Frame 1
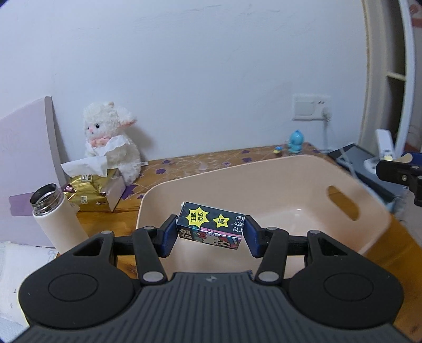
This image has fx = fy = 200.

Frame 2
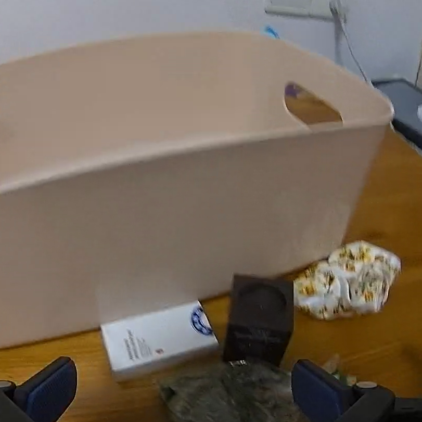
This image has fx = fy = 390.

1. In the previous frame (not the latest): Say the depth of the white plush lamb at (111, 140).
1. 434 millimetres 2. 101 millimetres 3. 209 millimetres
1. 434 millimetres
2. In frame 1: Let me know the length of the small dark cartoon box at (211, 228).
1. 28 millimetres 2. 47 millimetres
2. 47 millimetres
